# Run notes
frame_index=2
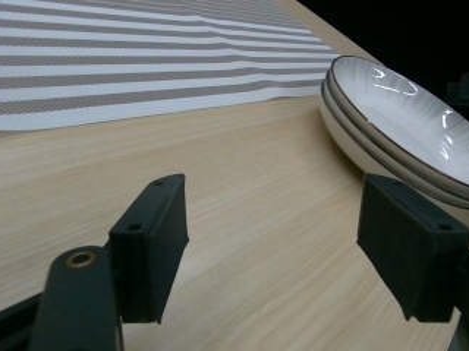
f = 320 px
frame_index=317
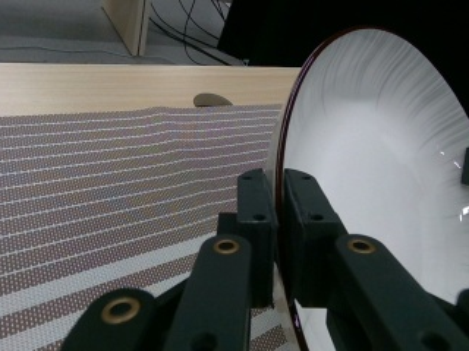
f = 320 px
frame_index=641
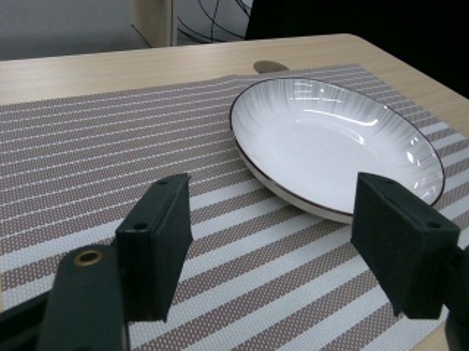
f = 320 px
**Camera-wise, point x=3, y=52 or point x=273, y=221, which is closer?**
point x=273, y=221

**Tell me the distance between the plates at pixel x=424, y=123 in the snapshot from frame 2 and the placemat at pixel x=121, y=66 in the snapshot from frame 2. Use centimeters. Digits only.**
29.4

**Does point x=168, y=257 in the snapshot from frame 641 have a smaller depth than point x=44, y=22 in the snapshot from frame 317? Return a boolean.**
True

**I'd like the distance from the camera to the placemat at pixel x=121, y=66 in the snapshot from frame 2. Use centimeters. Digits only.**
23.8

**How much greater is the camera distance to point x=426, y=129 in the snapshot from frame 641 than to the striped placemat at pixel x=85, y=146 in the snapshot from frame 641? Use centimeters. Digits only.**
10.4

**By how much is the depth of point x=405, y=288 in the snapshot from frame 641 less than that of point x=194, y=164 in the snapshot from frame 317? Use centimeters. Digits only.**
21.8

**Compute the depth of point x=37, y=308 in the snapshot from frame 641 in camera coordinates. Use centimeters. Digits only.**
6.3

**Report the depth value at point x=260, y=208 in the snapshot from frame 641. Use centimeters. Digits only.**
23.5

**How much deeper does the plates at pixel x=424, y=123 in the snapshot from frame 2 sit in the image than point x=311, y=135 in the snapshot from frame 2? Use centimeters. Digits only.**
4.3

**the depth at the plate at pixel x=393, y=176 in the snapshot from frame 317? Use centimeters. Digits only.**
18.4

